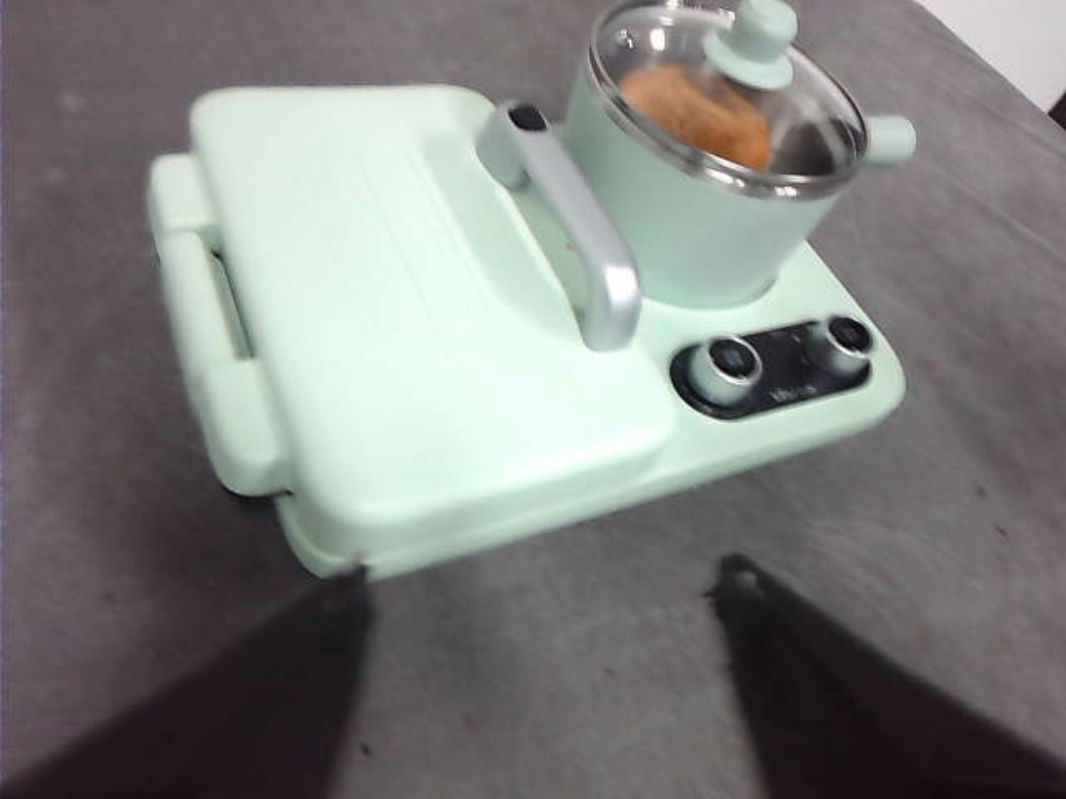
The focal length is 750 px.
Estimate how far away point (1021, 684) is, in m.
0.402
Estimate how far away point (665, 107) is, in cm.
39.6
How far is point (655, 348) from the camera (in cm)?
39.4
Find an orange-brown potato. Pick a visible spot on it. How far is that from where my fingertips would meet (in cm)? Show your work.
Where the fingertips would meet: at (551, 581), depth ≈ 12.3 cm
Orange-brown potato: at (700, 109), depth ≈ 39.4 cm
Ahead = object depth − fingertip depth = 39.4 − 12.3 = 27.1 cm
Right of the fingertips ≈ 7.9 cm
Down from the fingertips ≈ -18.1 cm
Distance = √(ahead² + right² + down²) = √(27.1² + 7.9² + (-18.1)²) = 33.5 cm
